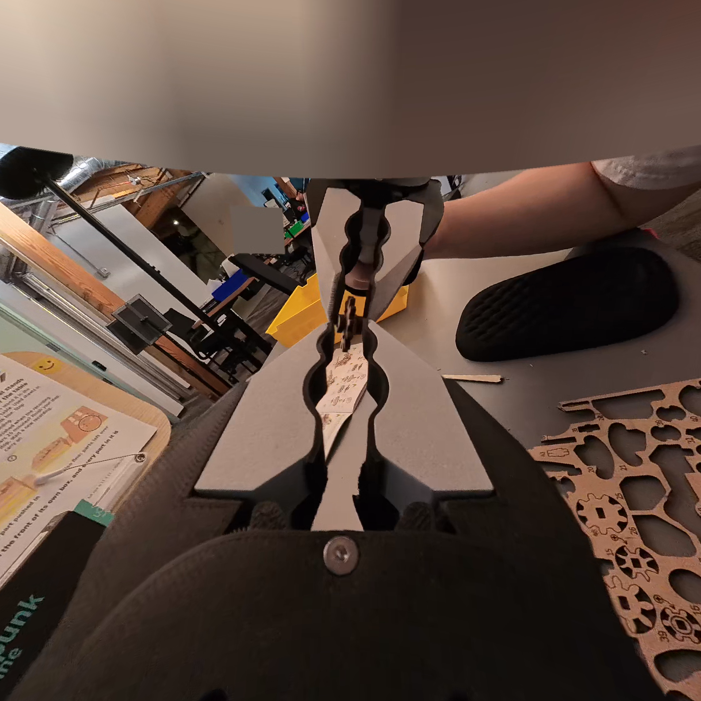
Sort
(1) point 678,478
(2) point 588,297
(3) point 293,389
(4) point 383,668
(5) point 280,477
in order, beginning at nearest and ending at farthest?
(4) point 383,668 < (5) point 280,477 < (3) point 293,389 < (1) point 678,478 < (2) point 588,297

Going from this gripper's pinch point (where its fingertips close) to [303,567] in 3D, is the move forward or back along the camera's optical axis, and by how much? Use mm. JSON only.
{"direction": "back", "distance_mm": 104}

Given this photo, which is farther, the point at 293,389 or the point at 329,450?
the point at 329,450

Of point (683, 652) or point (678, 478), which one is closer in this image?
point (683, 652)

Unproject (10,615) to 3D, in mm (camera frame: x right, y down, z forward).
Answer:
(-255, 199, 221)

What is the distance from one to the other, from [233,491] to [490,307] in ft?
1.175

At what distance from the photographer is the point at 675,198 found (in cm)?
27.4

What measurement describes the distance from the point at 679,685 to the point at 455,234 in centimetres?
33.3

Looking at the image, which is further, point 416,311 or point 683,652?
point 416,311

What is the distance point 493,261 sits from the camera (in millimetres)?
456

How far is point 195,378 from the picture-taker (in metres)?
2.661

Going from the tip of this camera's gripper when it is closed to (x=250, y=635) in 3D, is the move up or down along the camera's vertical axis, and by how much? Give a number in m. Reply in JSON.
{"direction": "down", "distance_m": 0.055}

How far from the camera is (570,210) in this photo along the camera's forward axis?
0.988 feet

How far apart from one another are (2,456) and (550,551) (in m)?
0.499

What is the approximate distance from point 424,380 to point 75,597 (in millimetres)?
89

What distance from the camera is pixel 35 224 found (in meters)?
3.013

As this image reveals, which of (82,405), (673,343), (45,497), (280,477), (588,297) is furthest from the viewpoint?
(82,405)

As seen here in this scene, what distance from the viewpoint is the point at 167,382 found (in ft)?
14.704

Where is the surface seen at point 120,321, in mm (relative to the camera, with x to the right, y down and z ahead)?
(-1689, -210, 2158)

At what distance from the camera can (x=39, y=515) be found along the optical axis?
12.14 inches

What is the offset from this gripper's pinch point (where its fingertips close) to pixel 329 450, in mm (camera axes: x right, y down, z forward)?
(-26, 143, 224)

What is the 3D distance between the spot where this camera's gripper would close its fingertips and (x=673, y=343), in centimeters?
24.9

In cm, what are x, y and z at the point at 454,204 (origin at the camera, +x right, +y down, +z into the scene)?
(11.3, -15.9, 32.0)

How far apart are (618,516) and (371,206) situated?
0.816ft

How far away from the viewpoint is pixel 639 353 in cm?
22.8

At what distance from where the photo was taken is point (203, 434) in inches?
3.03

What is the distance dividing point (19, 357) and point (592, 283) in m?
0.673
